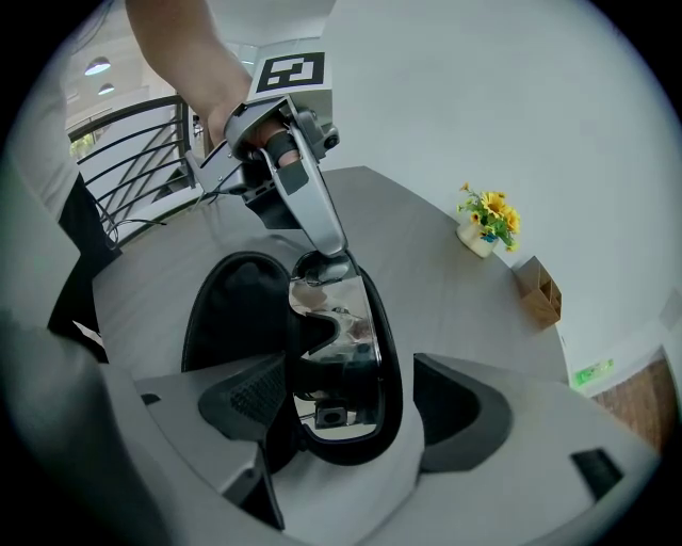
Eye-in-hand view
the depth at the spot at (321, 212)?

around 12 centimetres

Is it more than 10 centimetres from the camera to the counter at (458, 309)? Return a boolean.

true

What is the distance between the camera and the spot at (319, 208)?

around 12 centimetres

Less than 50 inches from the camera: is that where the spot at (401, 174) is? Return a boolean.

true

